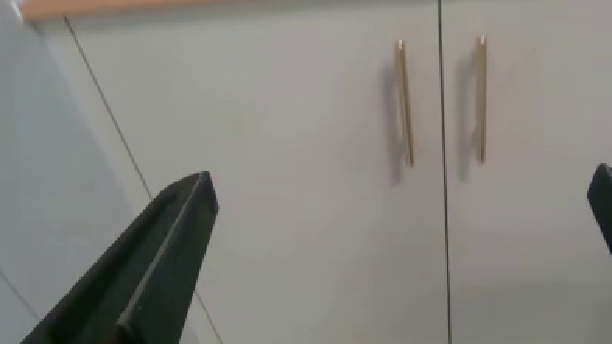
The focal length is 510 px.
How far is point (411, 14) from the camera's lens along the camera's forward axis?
51.7 centimetres

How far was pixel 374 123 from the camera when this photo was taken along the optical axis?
597 mm

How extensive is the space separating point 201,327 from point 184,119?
0.417 metres

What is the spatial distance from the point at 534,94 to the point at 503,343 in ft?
1.522

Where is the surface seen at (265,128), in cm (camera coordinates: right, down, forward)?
(-4.8, -5.2, 62.8)

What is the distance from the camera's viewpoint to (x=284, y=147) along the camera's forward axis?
0.640m

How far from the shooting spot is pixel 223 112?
0.625m

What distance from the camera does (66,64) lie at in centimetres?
62.7

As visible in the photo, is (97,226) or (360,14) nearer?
(360,14)

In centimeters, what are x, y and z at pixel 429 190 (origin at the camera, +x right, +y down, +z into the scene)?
(15.9, 2.4, 64.1)

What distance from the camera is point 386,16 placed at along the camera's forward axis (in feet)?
1.710

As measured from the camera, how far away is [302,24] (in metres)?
0.543

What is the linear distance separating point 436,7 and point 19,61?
44.4 centimetres

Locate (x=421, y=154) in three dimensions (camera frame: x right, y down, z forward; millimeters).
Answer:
(142, -21, 612)

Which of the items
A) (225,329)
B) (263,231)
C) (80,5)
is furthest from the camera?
(225,329)

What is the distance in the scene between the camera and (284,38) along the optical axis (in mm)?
556

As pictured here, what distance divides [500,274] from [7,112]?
64.6cm

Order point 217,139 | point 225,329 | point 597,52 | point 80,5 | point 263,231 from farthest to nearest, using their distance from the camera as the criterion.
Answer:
1. point 225,329
2. point 263,231
3. point 217,139
4. point 80,5
5. point 597,52

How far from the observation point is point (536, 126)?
562 mm

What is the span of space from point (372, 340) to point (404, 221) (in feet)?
0.906

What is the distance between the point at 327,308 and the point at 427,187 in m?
0.294

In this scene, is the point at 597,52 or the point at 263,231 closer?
the point at 597,52

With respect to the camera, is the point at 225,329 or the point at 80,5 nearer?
the point at 80,5
